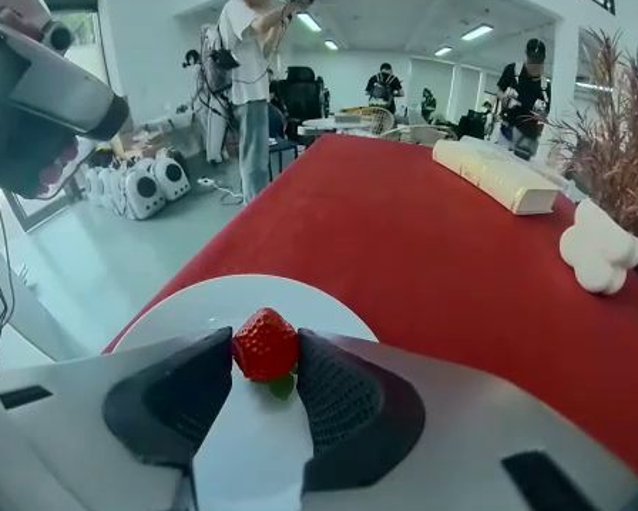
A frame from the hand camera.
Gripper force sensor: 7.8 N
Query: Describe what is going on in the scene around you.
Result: A gripper is holding a red strawberry above a white plate at the edge of a table covered in red cloth. Behind the table is a bright room with several people, some chairs and various pieces of equipment.
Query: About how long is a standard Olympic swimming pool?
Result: A standard Olympic swimming pool is 50 metres long.
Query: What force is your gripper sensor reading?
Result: It reads 7.8 N.
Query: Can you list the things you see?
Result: I can see a strawberry, a white plate, a red-covered table, a thick book-like object, dried stems, a white vase, chairs and several people.
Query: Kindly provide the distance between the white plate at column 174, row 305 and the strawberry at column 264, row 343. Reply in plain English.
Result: The 3D distance between the white plate at column 174, row 305 and the strawberry at column 264, row 343 comes to 2.8 inches.
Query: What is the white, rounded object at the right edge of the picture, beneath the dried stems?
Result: It looks like a white vase with a bulbous, lobed shape.
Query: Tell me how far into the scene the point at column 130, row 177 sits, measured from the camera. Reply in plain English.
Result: By my estimate, the point at column 130, row 177 is 48.3 inches from the camera.
